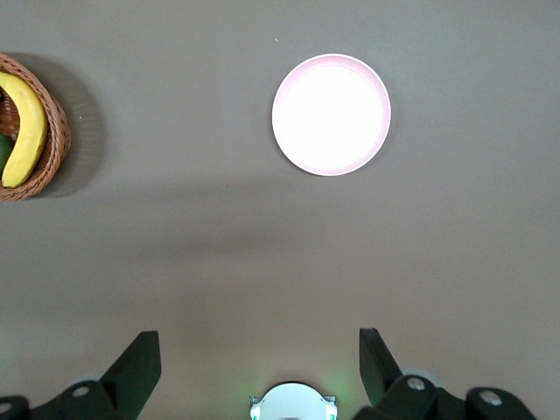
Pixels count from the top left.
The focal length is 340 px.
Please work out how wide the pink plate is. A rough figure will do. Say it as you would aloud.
One hundred ninety-six millimetres.

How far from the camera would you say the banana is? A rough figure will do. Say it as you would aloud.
Five hundred fifty-two millimetres.

